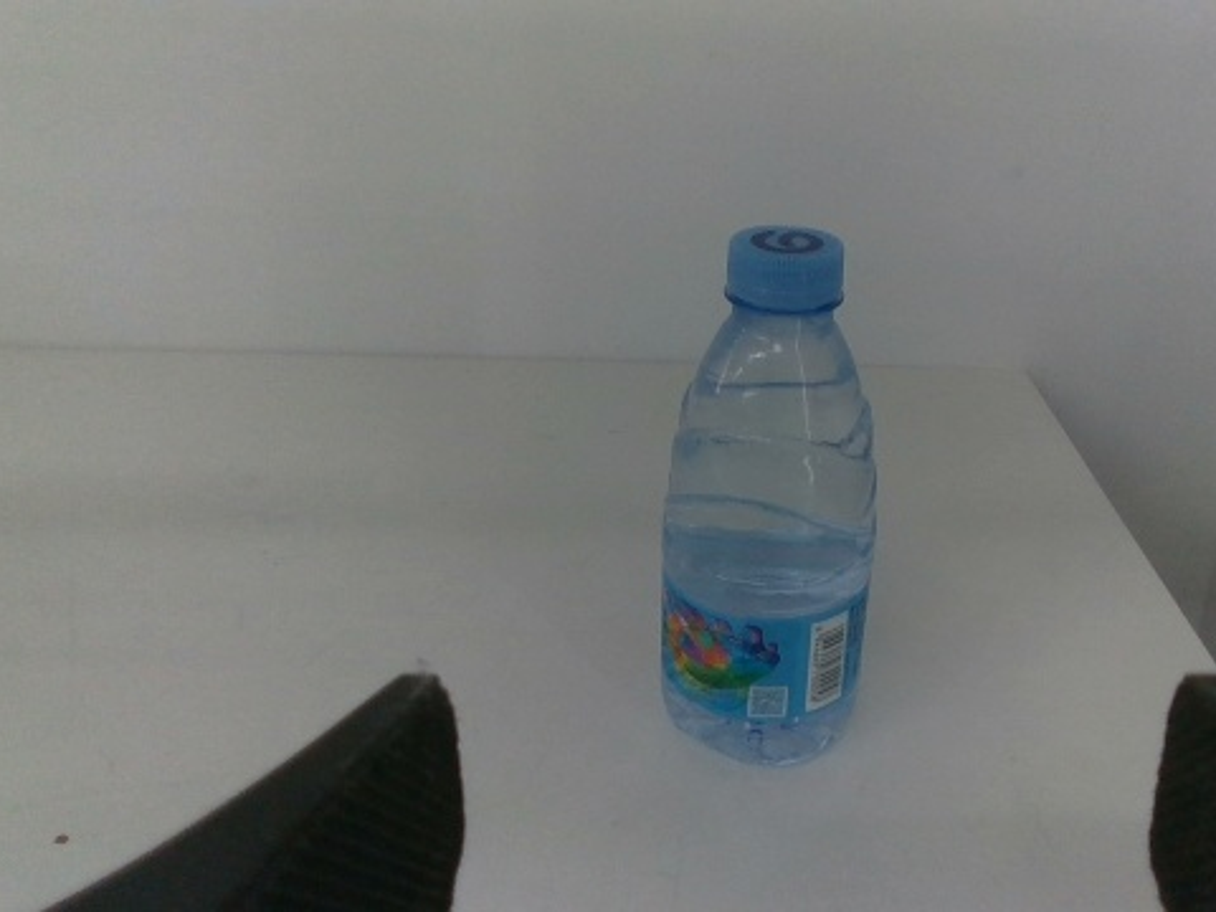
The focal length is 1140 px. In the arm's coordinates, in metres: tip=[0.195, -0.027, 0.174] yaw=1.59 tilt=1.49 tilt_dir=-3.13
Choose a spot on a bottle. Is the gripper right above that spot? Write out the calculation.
Bottle: at (768, 497)
Spot straight below the gripper: below the image
Gap right in the image ≈ 0.003 m
Gap up in the image ≈ 0.197 m
Image right, in the arm's axes = (cos(yaw), sin(yaw)) = (cos(1.59), sin(1.59)) = (-0.019, 1.000)
Image up, in the arm's axes = (-sin(yaw), cos(yaw)) = (-1.000, -0.019)
Move = gap right × image right + gap up × image up = 0.003 × (-0.019, 1.000) + 0.197 × (-1.000, -0.019) = (-0.197, -0.001) m
Goal = tip + move = (0.195, -0.027) + (-0.197, -0.001) = (-0.002, -0.028) m
Distance to move = √((-0.197)² + (-0.001)²) = 0.197 m
Lined up (within 0.02 m)? 0.197 ≥ 0.02, so no
